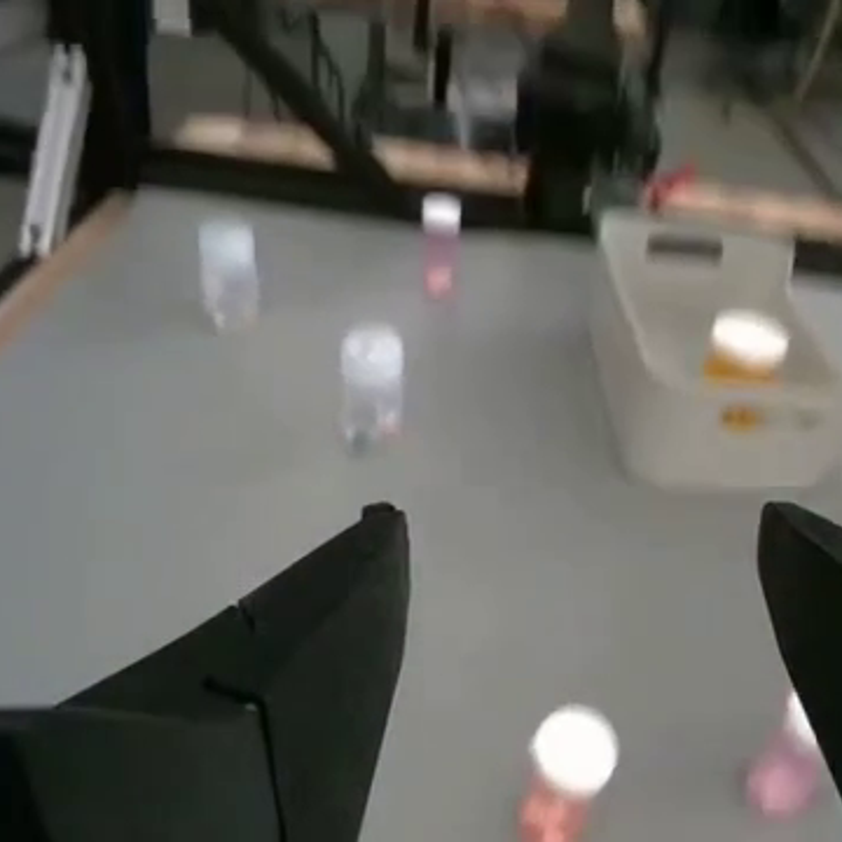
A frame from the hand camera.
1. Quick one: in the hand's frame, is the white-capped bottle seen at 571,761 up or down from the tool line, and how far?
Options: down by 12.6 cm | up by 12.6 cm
down by 12.6 cm
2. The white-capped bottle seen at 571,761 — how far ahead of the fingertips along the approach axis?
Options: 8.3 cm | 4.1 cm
8.3 cm
